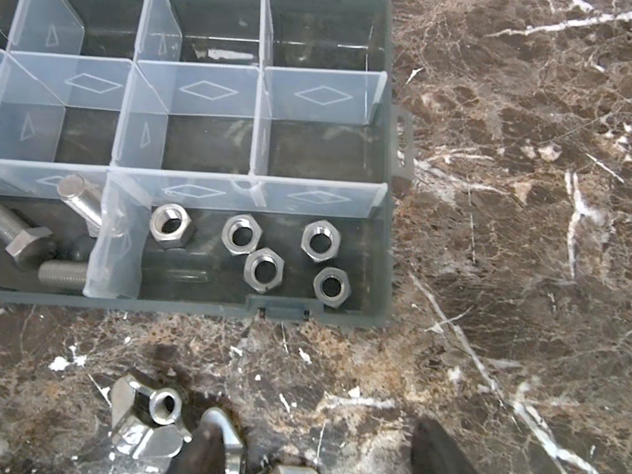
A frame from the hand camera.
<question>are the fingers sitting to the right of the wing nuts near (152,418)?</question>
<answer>yes</answer>
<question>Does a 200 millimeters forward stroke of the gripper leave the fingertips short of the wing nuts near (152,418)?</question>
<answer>no</answer>
